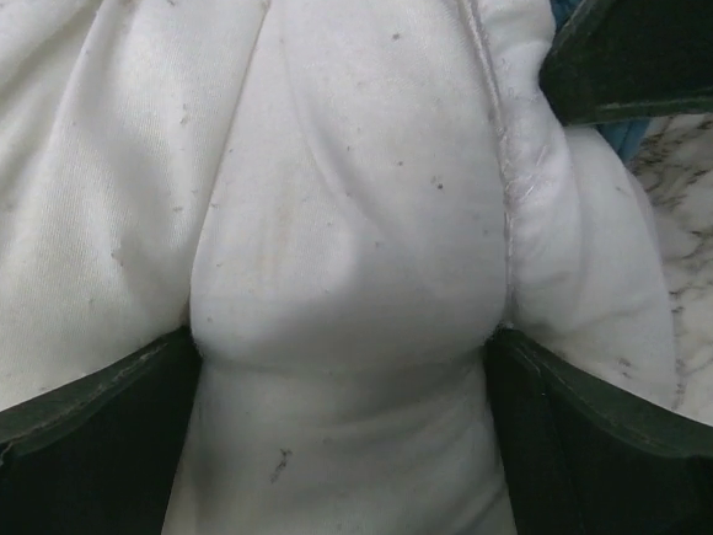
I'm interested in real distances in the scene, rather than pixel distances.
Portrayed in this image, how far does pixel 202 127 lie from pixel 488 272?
0.067m

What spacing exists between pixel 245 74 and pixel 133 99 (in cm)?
2.4

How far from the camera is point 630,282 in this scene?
0.373ft

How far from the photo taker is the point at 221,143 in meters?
0.113

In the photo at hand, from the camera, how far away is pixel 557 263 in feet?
0.367

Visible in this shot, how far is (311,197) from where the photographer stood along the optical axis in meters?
0.110

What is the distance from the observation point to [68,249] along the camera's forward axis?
111 mm

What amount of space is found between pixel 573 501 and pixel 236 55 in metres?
0.108

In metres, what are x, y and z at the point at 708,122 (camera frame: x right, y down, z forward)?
(0.144, -0.059, 0.211)

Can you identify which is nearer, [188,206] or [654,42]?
[654,42]

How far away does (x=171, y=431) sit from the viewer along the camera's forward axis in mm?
128

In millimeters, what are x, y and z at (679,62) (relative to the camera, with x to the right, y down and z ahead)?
(58, -37, 94)

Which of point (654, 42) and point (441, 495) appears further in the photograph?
point (441, 495)

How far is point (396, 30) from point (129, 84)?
57 millimetres

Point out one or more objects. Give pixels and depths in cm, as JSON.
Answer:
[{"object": "pillow", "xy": [337, 177], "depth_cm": 10.9}]

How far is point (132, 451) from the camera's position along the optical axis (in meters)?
0.107

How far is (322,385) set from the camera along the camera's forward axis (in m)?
0.118
